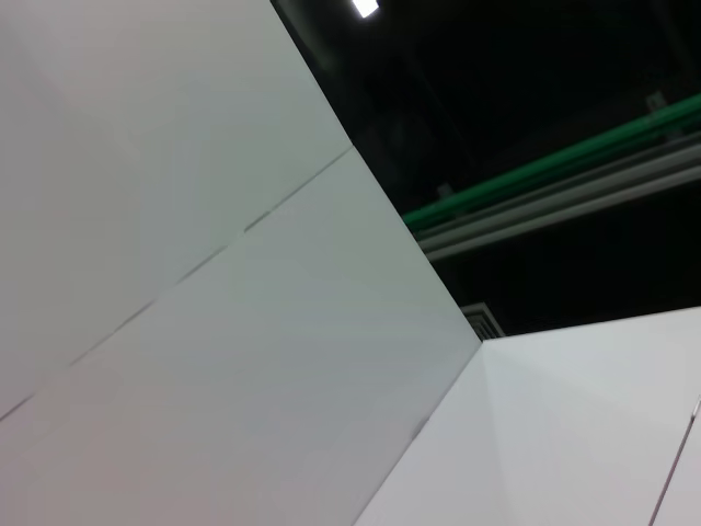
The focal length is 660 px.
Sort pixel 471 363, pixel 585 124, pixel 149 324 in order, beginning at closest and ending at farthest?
pixel 149 324, pixel 471 363, pixel 585 124

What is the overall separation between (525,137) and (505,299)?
61.8 cm

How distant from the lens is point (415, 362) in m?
0.92

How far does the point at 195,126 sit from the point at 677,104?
178.1 centimetres

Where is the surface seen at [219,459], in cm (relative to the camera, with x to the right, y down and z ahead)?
(-15.2, 21.4, 73.2)

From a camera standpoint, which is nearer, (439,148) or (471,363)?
(471,363)

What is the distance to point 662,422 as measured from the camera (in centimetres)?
63.8

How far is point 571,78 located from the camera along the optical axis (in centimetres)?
234.3

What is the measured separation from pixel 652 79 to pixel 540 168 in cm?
44.5

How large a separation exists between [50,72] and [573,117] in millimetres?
2015

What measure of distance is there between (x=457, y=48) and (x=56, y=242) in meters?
2.15

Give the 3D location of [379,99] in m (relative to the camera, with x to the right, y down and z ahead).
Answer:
(0.092, -0.703, 2.818)

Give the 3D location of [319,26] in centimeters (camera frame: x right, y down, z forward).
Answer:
(-16.5, -102.0, 285.8)

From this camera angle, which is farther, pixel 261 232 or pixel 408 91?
pixel 408 91

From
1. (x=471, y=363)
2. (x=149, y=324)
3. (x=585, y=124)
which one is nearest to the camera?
(x=149, y=324)

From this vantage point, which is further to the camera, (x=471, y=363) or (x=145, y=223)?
(x=471, y=363)

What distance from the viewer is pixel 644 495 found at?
57.4cm

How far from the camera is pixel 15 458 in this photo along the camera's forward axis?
2.046 ft

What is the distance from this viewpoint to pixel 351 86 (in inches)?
113.07

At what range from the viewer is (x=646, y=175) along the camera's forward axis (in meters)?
2.06

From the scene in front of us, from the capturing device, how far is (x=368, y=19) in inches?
107.27

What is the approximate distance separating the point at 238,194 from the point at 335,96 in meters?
2.20

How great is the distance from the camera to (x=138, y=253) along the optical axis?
73.3cm
